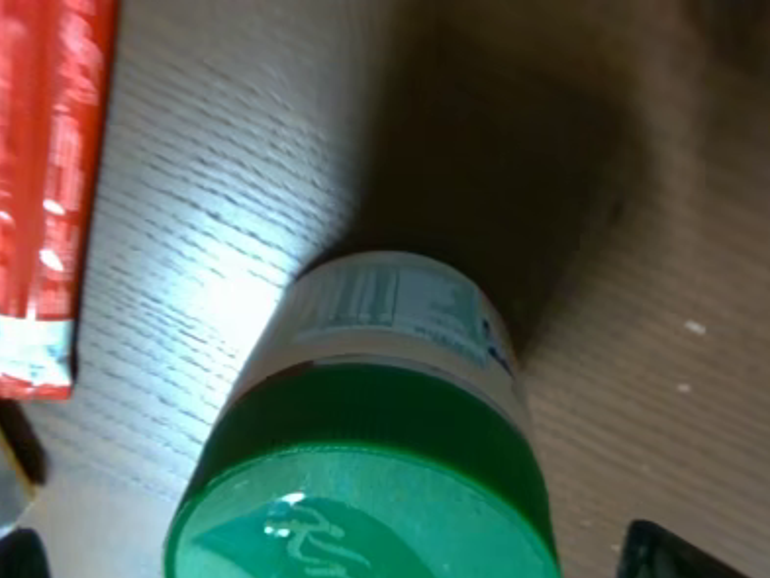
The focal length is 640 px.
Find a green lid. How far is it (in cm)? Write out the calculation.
Location: (361, 569)
Edges: (171, 533), (551, 533)
Size in pixels = 551 − 171 = 380 px
Actual size ≈ 5.9 cm
Distance = focal length × actual size ÷ size in pixels = 640 × 5.9 ÷ 380 = 9.9 cm
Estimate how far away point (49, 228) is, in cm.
16.3
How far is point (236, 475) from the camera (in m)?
0.096
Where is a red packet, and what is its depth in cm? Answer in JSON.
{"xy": [44, 38], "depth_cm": 14.1}
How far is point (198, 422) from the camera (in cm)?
19.7
